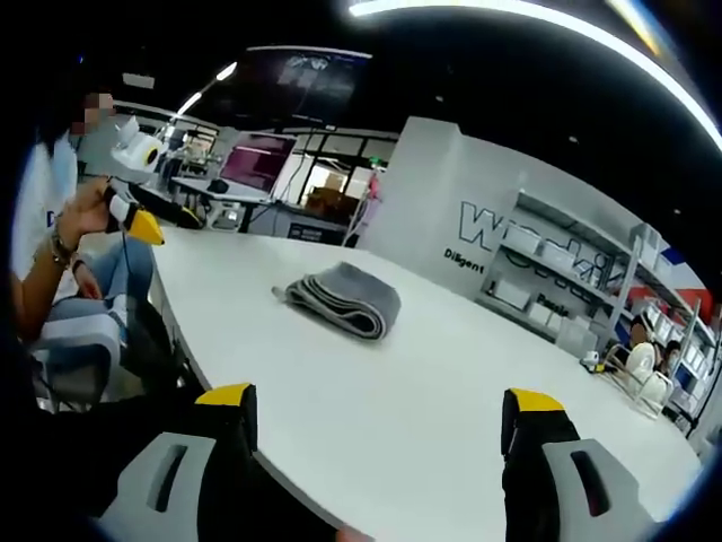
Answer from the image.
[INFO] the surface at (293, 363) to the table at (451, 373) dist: 260 mm
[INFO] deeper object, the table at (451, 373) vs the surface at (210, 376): the table at (451, 373)
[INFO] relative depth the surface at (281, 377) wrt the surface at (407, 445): 30 mm
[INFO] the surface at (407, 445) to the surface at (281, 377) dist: 147 mm
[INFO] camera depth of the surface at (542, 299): 2311 mm
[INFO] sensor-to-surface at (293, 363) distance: 257 mm
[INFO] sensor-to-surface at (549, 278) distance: 2259 mm
